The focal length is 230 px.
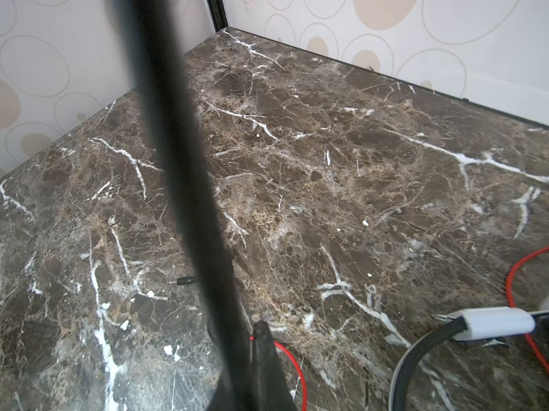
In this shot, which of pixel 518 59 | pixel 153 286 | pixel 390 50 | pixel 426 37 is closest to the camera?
pixel 153 286

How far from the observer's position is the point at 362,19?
41.3cm

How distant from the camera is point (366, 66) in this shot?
457mm

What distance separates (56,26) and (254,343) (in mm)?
655

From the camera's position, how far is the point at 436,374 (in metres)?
0.21

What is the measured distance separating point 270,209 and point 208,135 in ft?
0.60

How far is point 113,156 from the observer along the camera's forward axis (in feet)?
1.29

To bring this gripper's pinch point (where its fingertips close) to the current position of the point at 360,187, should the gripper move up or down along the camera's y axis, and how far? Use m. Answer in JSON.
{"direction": "up", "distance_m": 0.071}

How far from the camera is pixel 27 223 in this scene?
13.38 inches

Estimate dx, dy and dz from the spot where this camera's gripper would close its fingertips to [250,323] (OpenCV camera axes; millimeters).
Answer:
(-16, 65, 143)

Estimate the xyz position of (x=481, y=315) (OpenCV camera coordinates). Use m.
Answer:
(0.143, 0.072, 0.177)

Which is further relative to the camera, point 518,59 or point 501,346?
point 518,59

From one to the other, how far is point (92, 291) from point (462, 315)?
1.238 feet

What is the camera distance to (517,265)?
0.24 meters

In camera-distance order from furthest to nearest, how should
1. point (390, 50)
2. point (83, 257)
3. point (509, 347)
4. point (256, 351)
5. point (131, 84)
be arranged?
point (131, 84)
point (390, 50)
point (83, 257)
point (509, 347)
point (256, 351)

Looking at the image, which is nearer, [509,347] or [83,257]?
[509,347]

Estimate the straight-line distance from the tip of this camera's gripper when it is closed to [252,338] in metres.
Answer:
0.003

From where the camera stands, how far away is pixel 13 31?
0.37m

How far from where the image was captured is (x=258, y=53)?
50.5cm

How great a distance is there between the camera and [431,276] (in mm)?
245

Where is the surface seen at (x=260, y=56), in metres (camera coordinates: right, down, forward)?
(-0.033, -0.303, 0.497)

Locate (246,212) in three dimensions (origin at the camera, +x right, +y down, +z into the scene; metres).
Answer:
(-0.038, 0.008, 0.304)

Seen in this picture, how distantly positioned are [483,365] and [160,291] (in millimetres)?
311

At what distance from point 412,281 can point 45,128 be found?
731 millimetres

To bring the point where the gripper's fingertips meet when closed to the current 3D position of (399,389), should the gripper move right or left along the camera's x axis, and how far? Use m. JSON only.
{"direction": "right", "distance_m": 0.098}

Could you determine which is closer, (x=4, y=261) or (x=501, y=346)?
(x=501, y=346)

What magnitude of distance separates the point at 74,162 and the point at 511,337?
63.3cm
